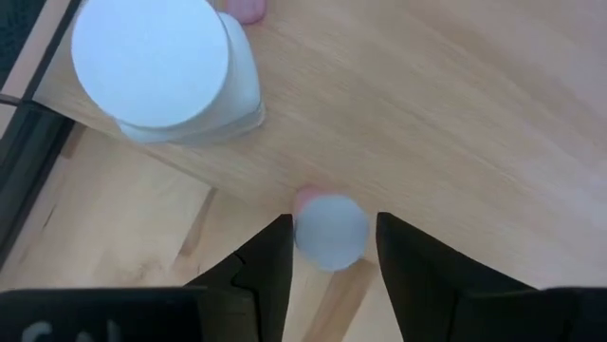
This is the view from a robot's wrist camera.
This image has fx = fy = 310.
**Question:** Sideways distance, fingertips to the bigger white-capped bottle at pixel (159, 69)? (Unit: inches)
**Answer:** Left by 1.8 inches.

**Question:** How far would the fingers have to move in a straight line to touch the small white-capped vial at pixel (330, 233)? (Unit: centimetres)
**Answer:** Around 0.4 centimetres.

